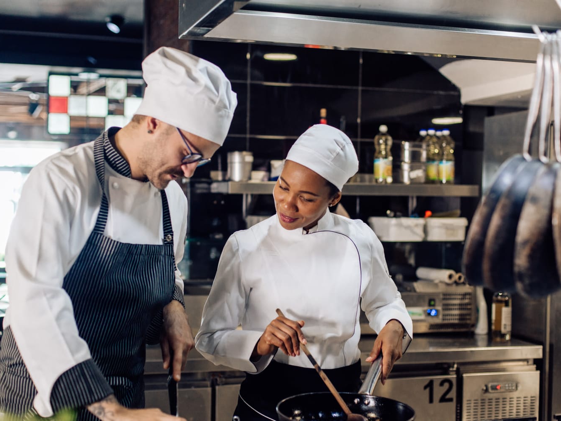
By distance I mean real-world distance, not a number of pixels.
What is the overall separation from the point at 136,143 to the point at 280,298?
0.63 m

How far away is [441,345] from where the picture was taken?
127 inches

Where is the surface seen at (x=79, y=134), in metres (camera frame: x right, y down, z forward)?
(-1.93, -0.72, 5.81)

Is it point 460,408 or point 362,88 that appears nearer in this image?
point 460,408

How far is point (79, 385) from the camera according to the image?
3.97 ft

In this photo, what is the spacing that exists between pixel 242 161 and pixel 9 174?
3.44m

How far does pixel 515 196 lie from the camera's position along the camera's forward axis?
2.83 feet

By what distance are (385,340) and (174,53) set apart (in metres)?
0.94

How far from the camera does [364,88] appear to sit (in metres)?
3.95

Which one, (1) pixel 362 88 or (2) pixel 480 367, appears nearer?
(2) pixel 480 367

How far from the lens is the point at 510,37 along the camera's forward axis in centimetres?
139

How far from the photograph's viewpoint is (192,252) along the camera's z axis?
3797 millimetres

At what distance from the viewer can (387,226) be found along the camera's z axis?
11.9 feet

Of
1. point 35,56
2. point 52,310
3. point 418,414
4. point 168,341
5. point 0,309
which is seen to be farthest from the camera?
point 35,56

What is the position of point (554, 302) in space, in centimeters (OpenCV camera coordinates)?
(143, 48, 315)

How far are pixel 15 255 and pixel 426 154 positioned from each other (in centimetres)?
307

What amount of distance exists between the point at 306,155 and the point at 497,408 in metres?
2.18

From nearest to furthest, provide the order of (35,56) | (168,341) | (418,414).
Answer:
(168,341), (418,414), (35,56)

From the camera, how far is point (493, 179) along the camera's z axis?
93cm

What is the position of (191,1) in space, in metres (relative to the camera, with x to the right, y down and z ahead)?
(-0.18, -0.42, 1.22)

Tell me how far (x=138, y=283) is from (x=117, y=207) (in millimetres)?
185

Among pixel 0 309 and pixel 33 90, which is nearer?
pixel 0 309

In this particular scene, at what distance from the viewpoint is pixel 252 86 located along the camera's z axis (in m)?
3.77
